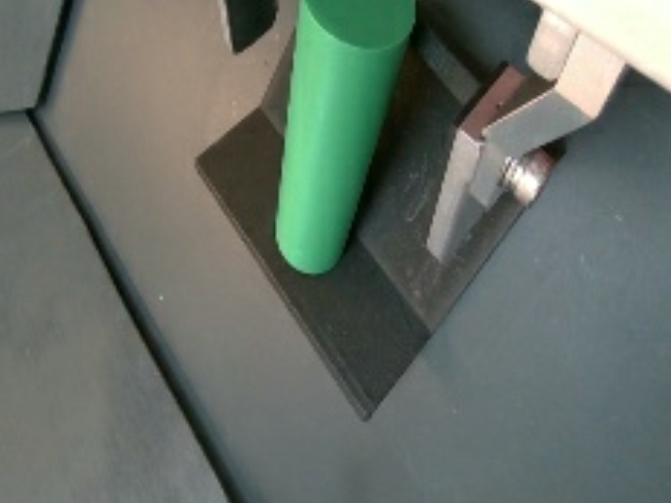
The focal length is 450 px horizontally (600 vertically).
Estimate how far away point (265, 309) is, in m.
0.252
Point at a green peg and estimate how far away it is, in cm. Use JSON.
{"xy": [335, 123], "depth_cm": 13.6}
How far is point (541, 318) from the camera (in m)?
0.178
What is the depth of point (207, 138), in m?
0.264
